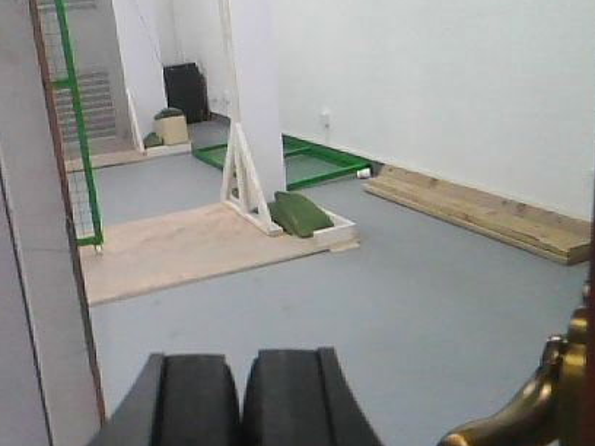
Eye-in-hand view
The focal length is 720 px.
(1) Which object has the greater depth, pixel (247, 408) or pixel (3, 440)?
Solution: Pixel (3, 440), I'd say.
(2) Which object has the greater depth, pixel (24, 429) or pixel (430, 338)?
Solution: Pixel (430, 338), I'd say.
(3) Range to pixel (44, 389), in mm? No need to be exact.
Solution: Roughly 529mm from the viewpoint.
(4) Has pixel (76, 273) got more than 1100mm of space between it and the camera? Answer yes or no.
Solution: No.
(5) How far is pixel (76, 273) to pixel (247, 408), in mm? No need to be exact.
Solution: Looks like 436mm.
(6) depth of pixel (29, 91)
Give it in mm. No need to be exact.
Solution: Roughly 461mm.
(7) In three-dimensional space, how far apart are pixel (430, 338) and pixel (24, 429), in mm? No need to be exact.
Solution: 2296mm
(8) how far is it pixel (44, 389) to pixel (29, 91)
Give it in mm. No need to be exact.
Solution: Just about 223mm.
